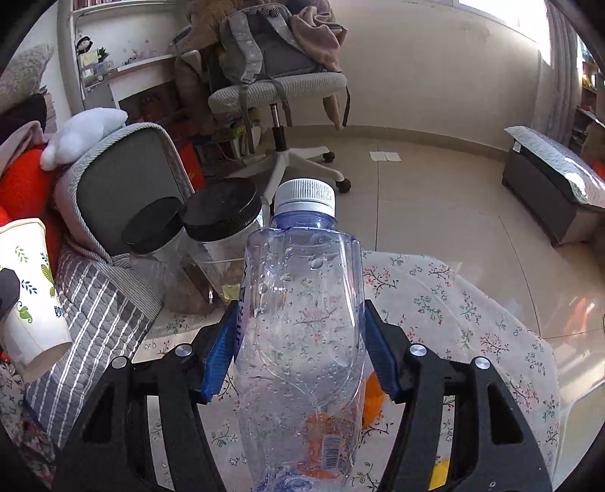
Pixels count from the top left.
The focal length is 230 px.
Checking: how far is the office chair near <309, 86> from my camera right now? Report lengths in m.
Approx. 0.614 meters

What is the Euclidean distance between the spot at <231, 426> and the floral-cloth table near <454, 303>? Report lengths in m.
Approx. 0.337 meters

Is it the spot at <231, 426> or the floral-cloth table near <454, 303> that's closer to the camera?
The spot at <231, 426>

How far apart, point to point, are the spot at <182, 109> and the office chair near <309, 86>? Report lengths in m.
Approx. 0.859 meters

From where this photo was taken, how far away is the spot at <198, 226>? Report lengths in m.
Approx. 0.210 meters

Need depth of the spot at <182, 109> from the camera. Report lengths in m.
Approx. 1.027 meters

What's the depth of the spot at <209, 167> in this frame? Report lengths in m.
Approx. 1.385 meters

